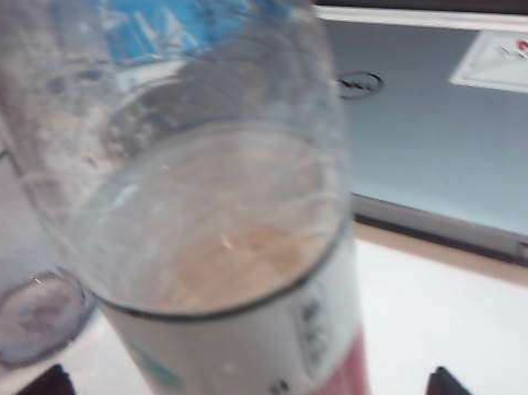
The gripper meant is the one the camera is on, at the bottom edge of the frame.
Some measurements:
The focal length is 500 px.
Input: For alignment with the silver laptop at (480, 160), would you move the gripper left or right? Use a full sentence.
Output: Relative to my fingers, the silver laptop at (480, 160) is on my right.
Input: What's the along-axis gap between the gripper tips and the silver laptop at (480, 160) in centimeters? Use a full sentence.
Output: Only counting the approach direction, the silver laptop at (480, 160) is forward of the fingertip plane by 18.6 cm.
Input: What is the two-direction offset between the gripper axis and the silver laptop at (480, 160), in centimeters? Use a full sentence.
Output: Aligning the claw with the silver laptop at (480, 160) in gripper coordinates takes 10.7 cm right and 4.9 cm down.
